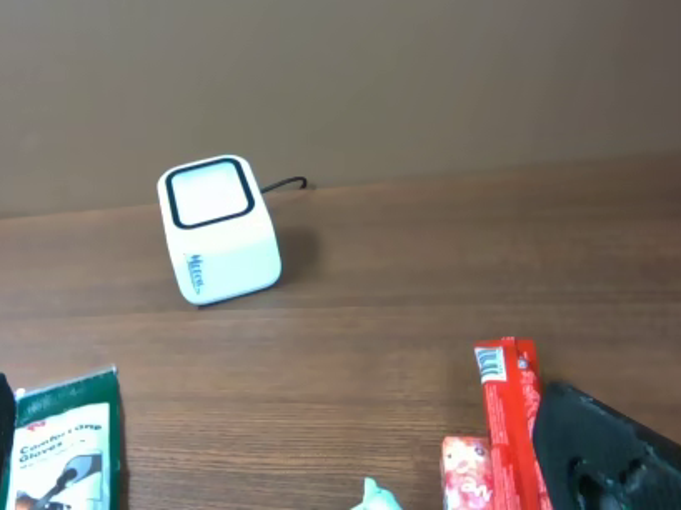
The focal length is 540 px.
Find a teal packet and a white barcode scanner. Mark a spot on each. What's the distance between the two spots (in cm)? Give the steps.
Teal packet: pixel (64, 467), depth ≈ 32.9 cm
White barcode scanner: pixel (215, 212), depth ≈ 46.7 cm
Difference in the image plane ≈ 17.4 cm
Depth difference = 46.7 - 32.9 = 13.8 cm
Total distance = √(difference in the image plane² + depth difference²) = √(17.4² + 13.8²) = 22.2 cm
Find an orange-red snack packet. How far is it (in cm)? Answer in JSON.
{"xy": [507, 359], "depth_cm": 29.6}
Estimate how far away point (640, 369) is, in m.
0.320
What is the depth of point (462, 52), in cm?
55.2
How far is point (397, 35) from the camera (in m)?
0.554
